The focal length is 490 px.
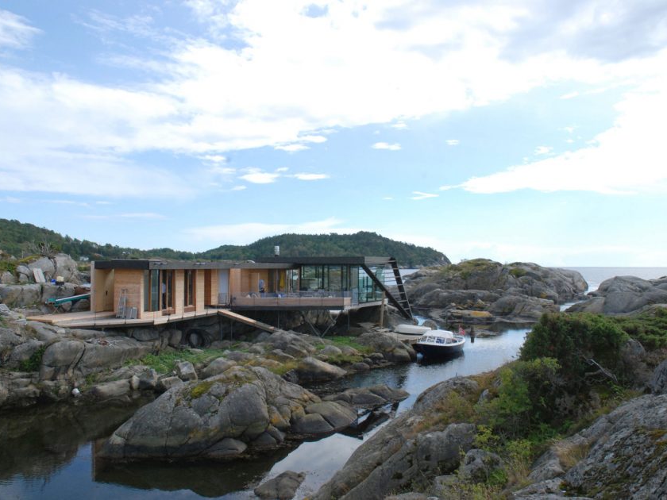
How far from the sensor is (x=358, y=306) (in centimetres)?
4276

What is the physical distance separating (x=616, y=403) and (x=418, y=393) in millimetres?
17751

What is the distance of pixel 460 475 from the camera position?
852cm

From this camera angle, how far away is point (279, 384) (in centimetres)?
2151

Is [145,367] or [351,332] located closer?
[145,367]

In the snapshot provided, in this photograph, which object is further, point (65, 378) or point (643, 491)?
point (65, 378)

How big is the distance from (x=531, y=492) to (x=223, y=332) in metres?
32.3

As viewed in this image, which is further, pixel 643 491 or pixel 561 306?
pixel 561 306

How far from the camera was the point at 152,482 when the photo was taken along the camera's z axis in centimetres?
1589

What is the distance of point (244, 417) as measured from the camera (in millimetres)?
18486

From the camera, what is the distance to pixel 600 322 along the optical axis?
1222 centimetres

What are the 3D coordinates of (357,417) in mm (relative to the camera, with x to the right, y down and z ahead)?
(1103, 7634, 22250)

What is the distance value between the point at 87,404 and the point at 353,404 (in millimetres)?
12755

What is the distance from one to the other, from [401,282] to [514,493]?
44.7 metres

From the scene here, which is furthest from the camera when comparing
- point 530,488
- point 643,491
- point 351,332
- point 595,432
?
point 351,332

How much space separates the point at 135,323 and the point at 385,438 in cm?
2182

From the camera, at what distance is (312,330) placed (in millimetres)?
42022

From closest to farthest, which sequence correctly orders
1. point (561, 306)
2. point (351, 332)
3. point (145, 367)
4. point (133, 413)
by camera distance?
1. point (133, 413)
2. point (145, 367)
3. point (351, 332)
4. point (561, 306)

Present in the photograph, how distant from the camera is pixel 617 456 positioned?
6171 mm

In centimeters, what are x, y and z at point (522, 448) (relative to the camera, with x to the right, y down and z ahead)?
(353, 371, 914)

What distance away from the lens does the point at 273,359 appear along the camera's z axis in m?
29.8

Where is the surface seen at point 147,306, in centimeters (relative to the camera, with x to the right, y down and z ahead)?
(-1209, 370, 3161)

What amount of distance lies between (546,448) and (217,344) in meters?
27.7
